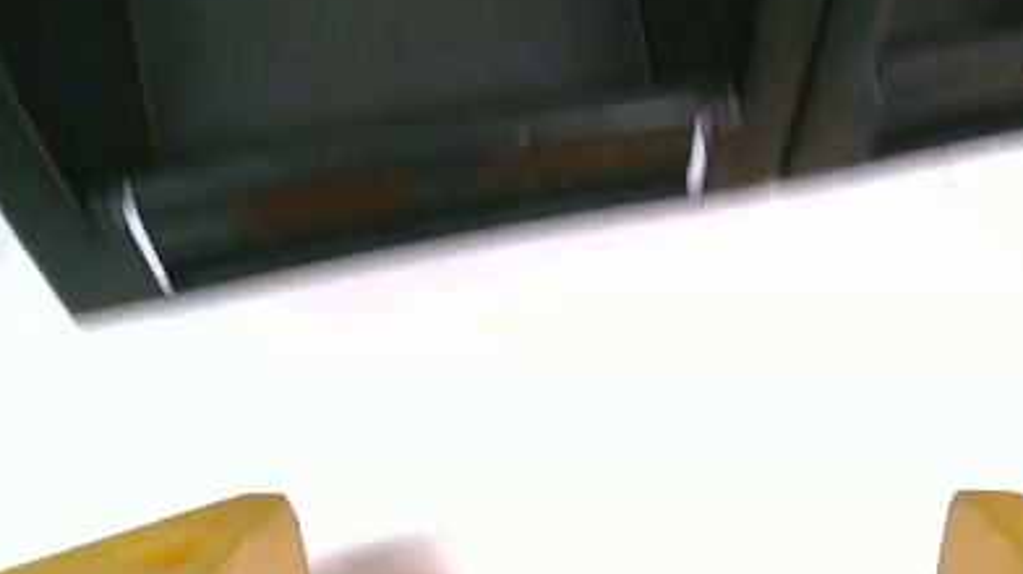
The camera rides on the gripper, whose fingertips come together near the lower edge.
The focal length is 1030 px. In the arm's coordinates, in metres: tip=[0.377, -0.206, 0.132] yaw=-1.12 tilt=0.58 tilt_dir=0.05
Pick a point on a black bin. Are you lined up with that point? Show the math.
Black bin: at (395, 24)
Going straight down, the gripper lands at: (479, 387)
Gap right in the image: about -0.017 m
Gap up in the image: about 0.071 m
Image right, in the arm's axes = (cos(yaw), sin(yaw)) = (cos(-1.12), sin(-1.12)) = (0.436, -0.900)
Image up, in the arm's axes = (-sin(yaw), cos(yaw)) = (0.900, 0.436)
Move = gap right * image right + gap up * image up = -0.017 * (0.436, -0.900) + 0.071 * (0.900, 0.436) = (0.056, 0.046) m
Goal = tip + move = (0.377, -0.206) + (0.056, 0.046) = (0.433, -0.160) m
Length of the move = sqrt(0.056^2 + 0.046^2) = 0.072 m
Lined up (within 0.02 m)? 0.072 >= 0.02, so no
